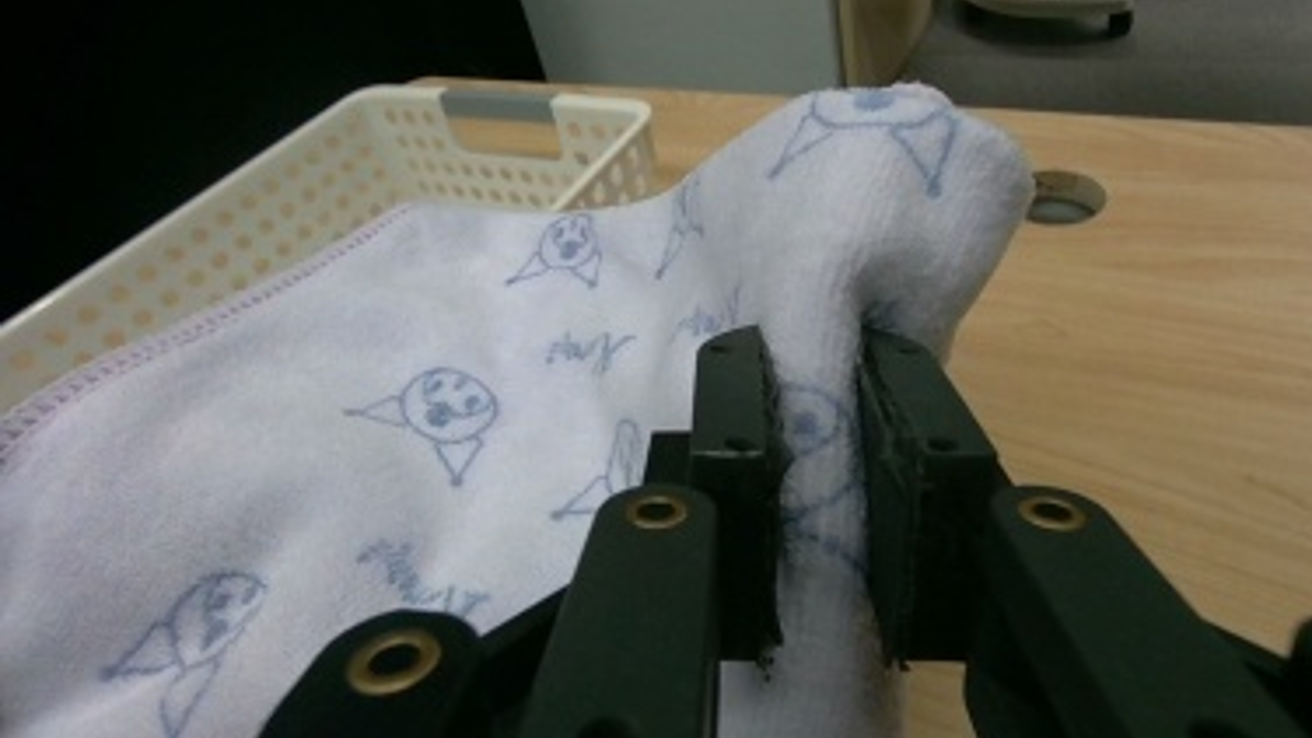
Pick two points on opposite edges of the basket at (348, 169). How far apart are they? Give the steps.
Actual span ~ 27.5 cm
Edge pixels: (48, 295), (638, 98)
Apparent span = sqrt((638 - 48)**2 + (295 - 98)**2) = 622 px
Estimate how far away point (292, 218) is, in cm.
41.3
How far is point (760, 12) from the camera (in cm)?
144.0
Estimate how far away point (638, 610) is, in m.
0.056
